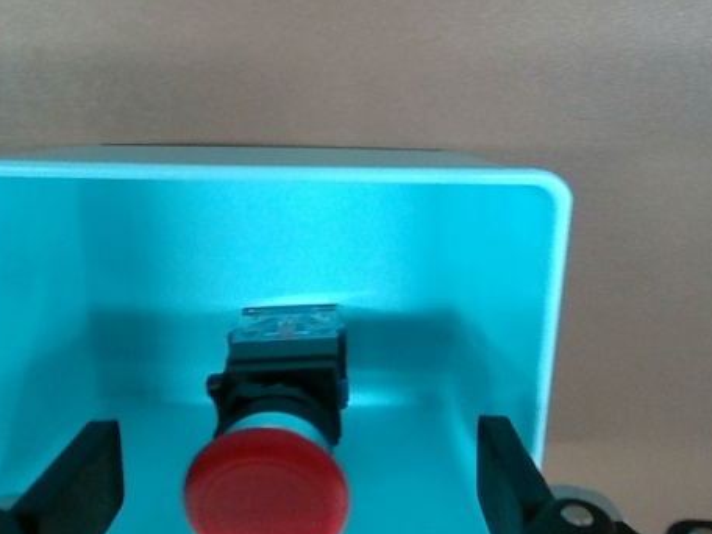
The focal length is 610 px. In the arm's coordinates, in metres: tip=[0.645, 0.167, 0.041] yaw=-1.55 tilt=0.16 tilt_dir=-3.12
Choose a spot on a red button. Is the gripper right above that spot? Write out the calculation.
Red button: pixel (269, 505)
Going straight down, the gripper lands at: (302, 432)
Error right in the picture: about -0.006 m
Error up in the picture: about -0.001 m
Picture right, in the arm's axes = (cos(yaw), sin(yaw)) = (cos(-1.55), sin(-1.55)) = (0.021, -1.000)
Picture up, in the arm's axes = (-sin(yaw), cos(yaw)) = (1.000, 0.021)
Move = error right * picture right + error up * picture up = -0.006 * (0.021, -1.000) + (-0.001) * (1.000, 0.021) = (-0.001, 0.006) m
Goal = tip + move = (0.645, 0.167) + (-0.001, 0.006) = (0.644, 0.173) m
Length of the move = sqrt((-0.001)^2 + 0.006^2) = 0.006 m
Lined up (within 0.02 m)? 0.006 < 0.02, so yes
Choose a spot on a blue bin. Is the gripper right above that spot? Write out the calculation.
Blue bin: pixel (541, 291)
Going straight down, the gripper lands at: (302, 432)
Error right in the picture: about 0.058 m
Error up in the picture: about 0.045 m
Picture right, in the arm's axes = (cos(yaw), sin(yaw)) = (cos(-1.55), sin(-1.55)) = (0.021, -1.000)
Picture up, in the arm's axes = (-sin(yaw), cos(yaw)) = (1.000, 0.021)
Move = error right * picture right + error up * picture up = 0.058 * (0.021, -1.000) + 0.045 * (1.000, 0.021) = (0.046, -0.057) m
Goal = tip + move = (0.645, 0.167) + (0.046, -0.057) = (0.691, 0.110) m
Length of the move = sqrt(0.046^2 + (-0.057)^2) = 0.073 m
Lined up (within 0.02 m)? 0.073 >= 0.02, so no
